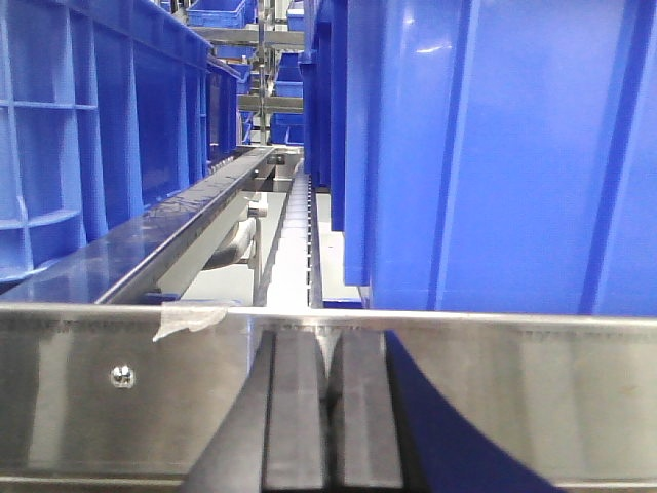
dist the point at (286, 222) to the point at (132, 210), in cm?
Roughly 16.1 cm.
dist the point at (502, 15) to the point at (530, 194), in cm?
Roughly 7.1 cm.
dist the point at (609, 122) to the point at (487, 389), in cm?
Roughly 11.9 cm.
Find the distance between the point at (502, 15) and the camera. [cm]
Roughly 19.0 cm.
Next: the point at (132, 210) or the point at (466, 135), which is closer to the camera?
The point at (466, 135).
